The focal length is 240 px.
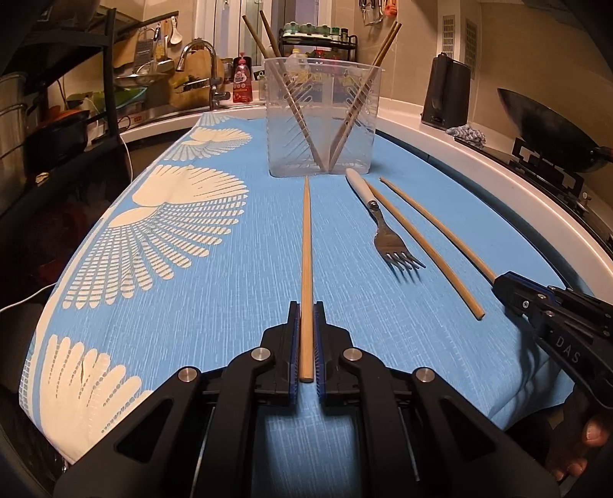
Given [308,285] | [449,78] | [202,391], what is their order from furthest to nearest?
[449,78], [308,285], [202,391]

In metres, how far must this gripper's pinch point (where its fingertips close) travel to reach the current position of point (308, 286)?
0.02

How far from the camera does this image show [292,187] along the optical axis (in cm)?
26.0

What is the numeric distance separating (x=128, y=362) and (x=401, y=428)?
5.19 inches

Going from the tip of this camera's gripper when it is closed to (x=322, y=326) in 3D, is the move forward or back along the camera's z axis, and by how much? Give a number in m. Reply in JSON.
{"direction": "back", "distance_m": 0.029}

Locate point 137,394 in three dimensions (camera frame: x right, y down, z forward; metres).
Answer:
(-0.085, 0.073, 0.078)

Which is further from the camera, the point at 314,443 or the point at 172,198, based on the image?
the point at 172,198

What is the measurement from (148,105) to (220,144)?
99.0cm

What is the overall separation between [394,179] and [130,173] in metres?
0.79

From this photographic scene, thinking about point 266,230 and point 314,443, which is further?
point 266,230

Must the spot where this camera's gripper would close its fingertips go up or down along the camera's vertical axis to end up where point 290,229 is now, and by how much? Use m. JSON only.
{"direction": "up", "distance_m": 0.051}

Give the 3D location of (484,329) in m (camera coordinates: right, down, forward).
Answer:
(0.116, 0.053, 0.116)

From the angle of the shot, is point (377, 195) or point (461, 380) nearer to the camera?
point (461, 380)

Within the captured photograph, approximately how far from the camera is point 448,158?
13.40 inches

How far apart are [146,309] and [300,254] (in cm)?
11.4

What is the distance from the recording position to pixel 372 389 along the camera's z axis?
0.06 m

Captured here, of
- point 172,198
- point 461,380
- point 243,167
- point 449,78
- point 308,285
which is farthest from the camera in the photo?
point 449,78

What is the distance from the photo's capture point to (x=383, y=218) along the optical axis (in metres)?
0.20

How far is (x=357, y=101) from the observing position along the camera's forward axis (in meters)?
0.25

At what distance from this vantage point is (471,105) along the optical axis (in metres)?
0.69

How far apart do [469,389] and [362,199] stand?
0.19 meters

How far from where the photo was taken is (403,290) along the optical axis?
0.14 meters

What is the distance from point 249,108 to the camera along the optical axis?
630 millimetres

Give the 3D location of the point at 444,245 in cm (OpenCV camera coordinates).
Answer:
(12.3, -0.4, 18.6)

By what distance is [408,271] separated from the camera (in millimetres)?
157

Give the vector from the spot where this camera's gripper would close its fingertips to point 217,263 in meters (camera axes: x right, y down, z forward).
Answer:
(-0.064, -0.025, 0.030)

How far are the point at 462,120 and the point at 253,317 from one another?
766 millimetres
